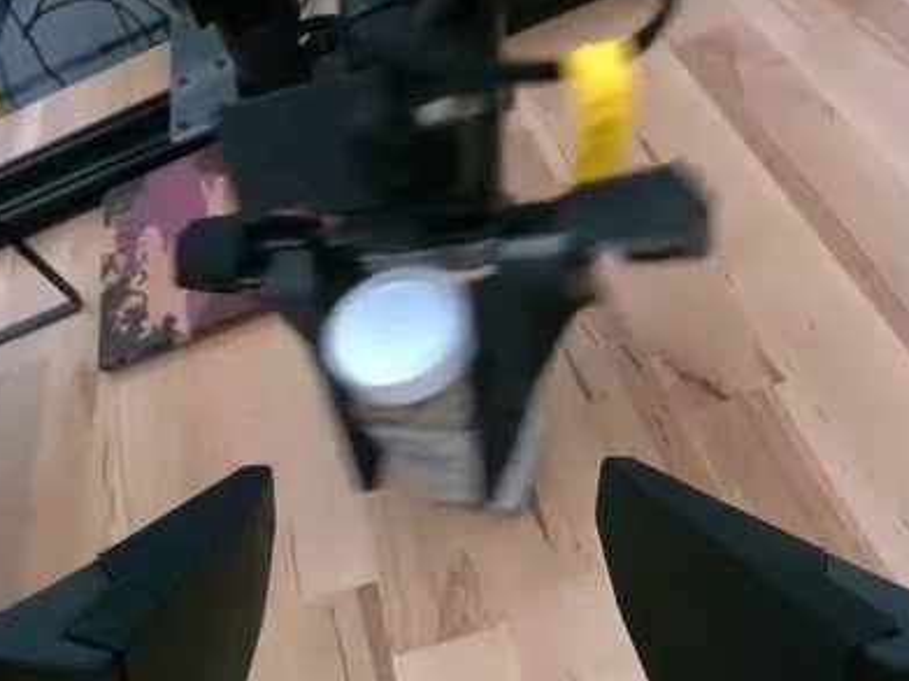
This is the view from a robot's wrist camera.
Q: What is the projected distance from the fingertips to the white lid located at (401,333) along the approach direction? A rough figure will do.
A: Around 13 cm.
